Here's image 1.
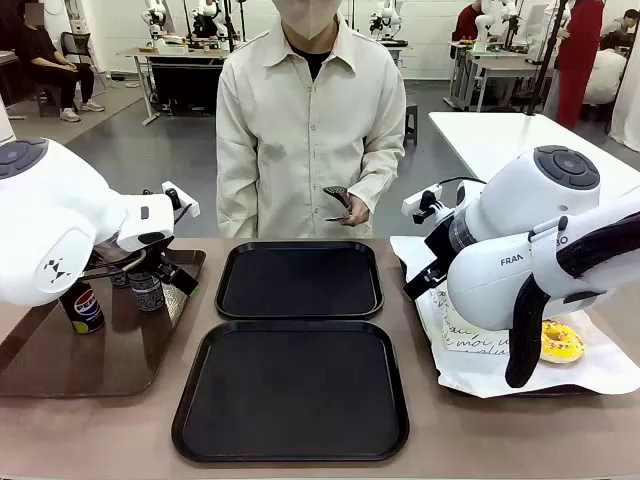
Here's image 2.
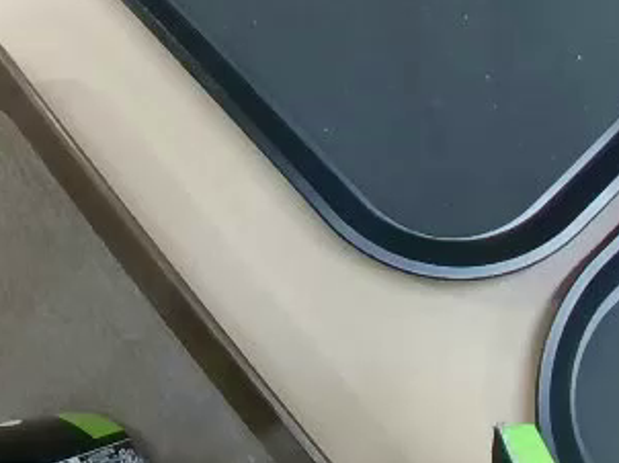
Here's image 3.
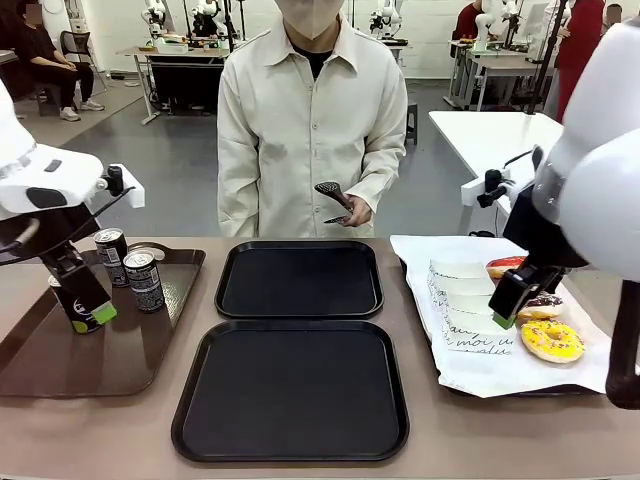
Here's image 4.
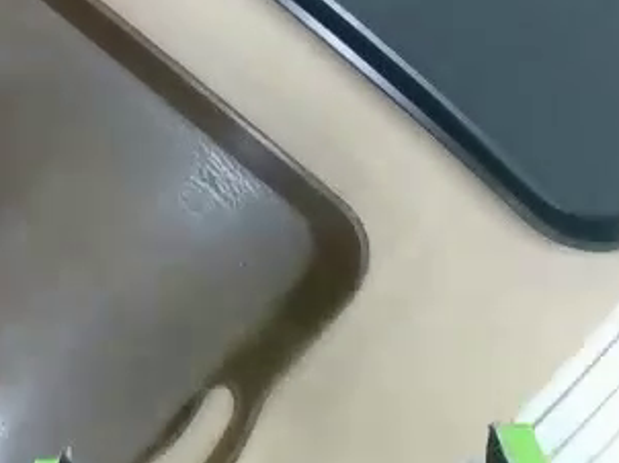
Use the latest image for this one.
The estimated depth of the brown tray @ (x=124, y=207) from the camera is 13.0 inches.
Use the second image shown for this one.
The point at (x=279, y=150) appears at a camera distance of 9.9 inches.
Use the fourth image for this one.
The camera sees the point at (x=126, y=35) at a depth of 12.3 inches.
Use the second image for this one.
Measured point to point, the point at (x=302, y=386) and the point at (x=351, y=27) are 5.1 inches apart.
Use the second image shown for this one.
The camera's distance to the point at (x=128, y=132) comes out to 10.5 inches.
